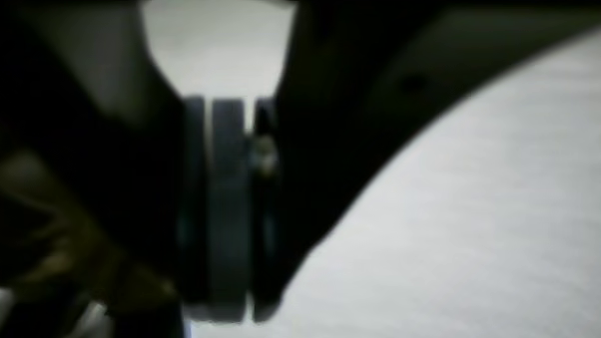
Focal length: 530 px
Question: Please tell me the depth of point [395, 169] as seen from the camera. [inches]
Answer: 39

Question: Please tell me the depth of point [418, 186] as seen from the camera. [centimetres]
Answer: 95

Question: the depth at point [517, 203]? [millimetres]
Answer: 900

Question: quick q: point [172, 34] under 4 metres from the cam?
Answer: Yes

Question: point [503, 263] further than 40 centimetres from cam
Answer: Yes

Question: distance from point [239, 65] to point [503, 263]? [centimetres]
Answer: 72

